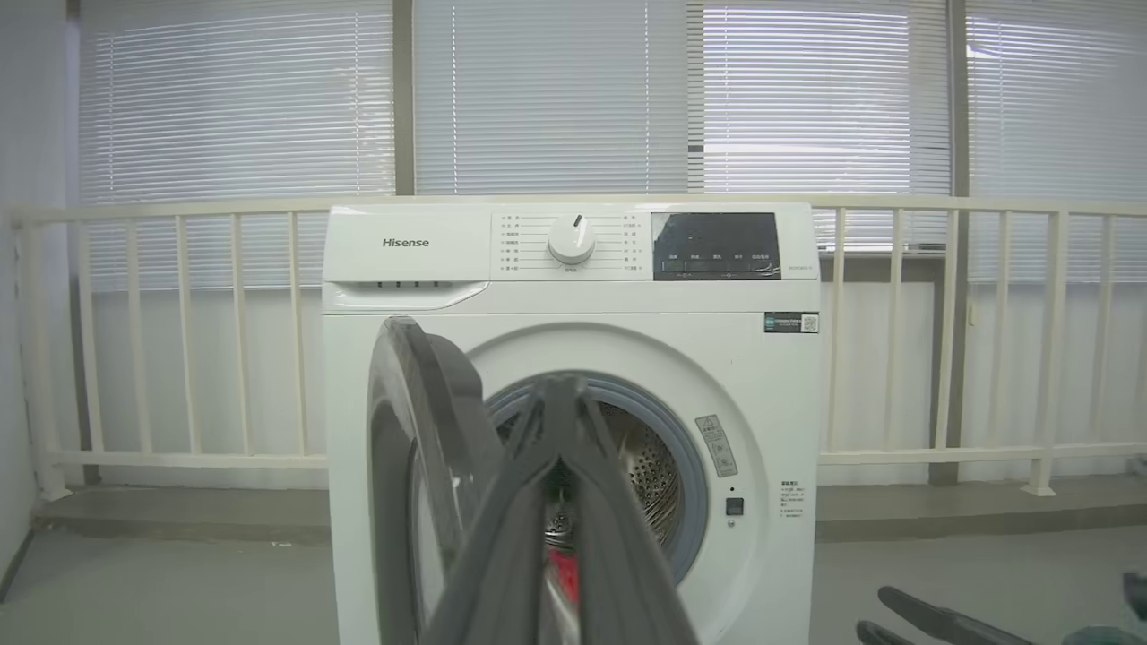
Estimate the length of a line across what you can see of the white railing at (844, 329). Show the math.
True size ~ 73.6 cm
Edges: (843, 464), (847, 195)
Size in the image = sqrt((847 - 843)**2 + (464 - 195)**2) = 269 px
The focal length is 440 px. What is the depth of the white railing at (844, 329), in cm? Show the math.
Depth = focal length * true size / size in the image = 440 * 73.6 / 269 = 120.4 cm
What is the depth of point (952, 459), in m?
1.196
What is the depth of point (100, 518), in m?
1.089
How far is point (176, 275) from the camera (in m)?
1.086
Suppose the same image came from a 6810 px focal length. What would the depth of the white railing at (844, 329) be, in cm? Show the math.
Depth = focal length * true size / size in the image = 6810 * 73.6 / 269 = 1863.3 cm
